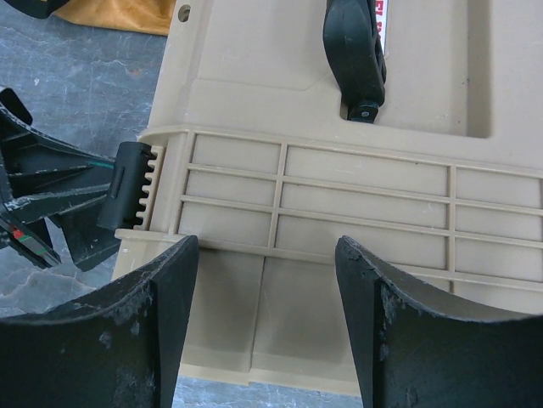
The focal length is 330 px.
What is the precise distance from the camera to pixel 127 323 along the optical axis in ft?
0.247

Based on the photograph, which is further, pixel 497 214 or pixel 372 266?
pixel 497 214

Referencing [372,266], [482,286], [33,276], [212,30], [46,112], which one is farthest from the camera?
[46,112]

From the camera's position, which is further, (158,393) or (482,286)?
(482,286)

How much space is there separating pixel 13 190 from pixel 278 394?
298 millimetres

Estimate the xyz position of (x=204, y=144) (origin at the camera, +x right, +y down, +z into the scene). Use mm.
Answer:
(-32, -30, 165)

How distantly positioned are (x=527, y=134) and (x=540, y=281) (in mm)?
74

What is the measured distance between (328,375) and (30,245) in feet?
0.691

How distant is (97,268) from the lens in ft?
1.212

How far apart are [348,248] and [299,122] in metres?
0.072

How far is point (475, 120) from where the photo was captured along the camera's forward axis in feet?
0.606

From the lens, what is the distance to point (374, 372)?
98mm

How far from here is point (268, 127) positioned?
167 mm

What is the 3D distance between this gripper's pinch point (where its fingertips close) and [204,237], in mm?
30

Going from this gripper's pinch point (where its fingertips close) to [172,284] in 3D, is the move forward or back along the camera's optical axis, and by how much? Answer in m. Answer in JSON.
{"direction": "back", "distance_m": 0.039}

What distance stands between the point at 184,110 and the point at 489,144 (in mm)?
156

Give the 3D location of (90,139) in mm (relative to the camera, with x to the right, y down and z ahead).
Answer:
(-220, -80, 403)

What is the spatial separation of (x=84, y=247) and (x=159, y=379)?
0.204m

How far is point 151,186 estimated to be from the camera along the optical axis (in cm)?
17.4

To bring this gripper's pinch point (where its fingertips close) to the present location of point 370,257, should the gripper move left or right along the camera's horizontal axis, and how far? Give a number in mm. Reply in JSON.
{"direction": "right", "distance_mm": 37}

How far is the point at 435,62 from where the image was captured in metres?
0.200

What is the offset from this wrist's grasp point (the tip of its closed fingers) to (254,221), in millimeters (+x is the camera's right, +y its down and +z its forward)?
(-5, -10, 8)

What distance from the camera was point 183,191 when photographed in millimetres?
159

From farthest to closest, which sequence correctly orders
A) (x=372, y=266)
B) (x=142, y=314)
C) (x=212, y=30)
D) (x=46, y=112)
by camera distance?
(x=46, y=112) > (x=212, y=30) > (x=372, y=266) > (x=142, y=314)

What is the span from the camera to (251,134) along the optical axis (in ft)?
0.540

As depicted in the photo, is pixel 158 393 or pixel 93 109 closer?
pixel 158 393

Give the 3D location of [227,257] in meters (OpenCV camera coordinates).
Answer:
(-0.020, 0.024, 0.154)
